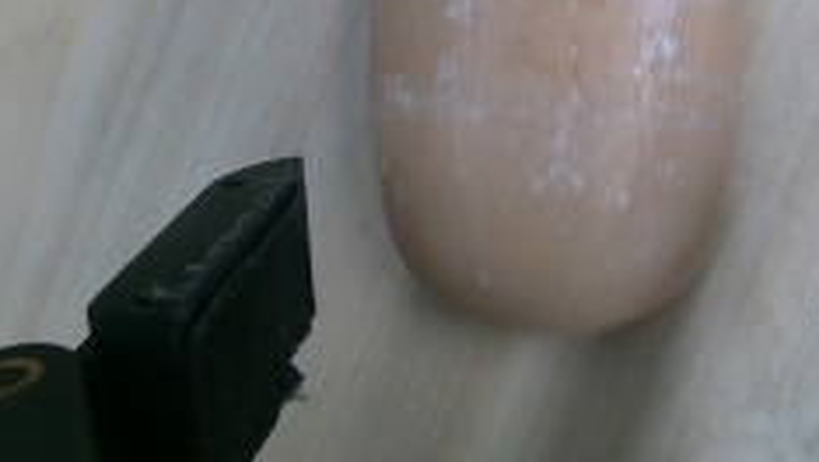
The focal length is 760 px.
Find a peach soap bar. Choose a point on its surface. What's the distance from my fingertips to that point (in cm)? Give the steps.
Where the fingertips would meet: at (572, 208), depth ≈ 11.4 cm
Peach soap bar: at (551, 36), depth ≈ 11.2 cm
Ahead = object depth − fingertip depth = 11.2 − 11.4 = -0.2 cm
Right of the fingertips ≈ -0.3 cm
Down from the fingertips ≈ -2.5 cm
Straight-line distance = √(ahead² + right² + down²) = √((-0.2)² + (-0.3)² + (-2.5)²) = 2.5 cm
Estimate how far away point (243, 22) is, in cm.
14.0
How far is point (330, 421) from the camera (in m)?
0.14
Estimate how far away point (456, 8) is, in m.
0.11
